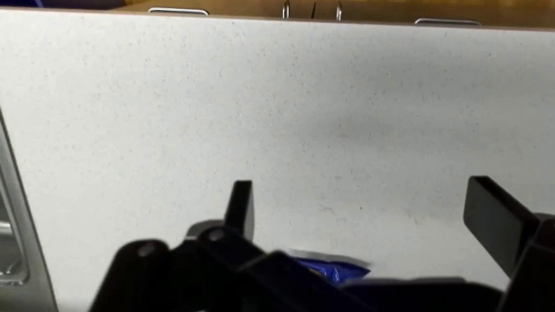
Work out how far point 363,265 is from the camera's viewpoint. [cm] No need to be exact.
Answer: 69
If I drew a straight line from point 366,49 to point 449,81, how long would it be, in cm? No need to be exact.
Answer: 12
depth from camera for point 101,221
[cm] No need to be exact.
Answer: 71
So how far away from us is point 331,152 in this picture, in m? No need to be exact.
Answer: 0.60
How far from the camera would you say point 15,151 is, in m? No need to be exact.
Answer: 0.66
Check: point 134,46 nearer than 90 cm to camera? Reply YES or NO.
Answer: YES.
